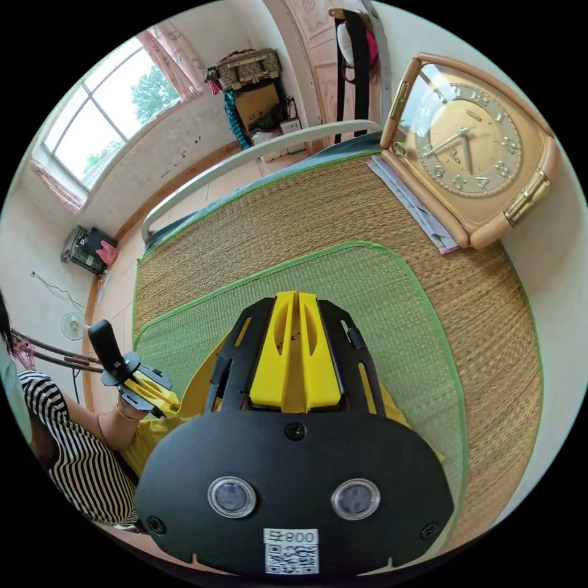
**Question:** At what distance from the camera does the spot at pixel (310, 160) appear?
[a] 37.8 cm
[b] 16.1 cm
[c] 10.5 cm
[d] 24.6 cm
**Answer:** a

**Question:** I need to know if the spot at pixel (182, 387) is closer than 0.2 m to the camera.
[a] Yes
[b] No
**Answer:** b

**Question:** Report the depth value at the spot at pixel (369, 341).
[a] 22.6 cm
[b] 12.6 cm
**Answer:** a

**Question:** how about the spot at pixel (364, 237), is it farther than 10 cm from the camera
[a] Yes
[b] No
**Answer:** a

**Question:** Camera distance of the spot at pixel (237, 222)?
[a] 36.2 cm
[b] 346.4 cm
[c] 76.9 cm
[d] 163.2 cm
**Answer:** a

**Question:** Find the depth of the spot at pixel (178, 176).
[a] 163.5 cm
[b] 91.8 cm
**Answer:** a

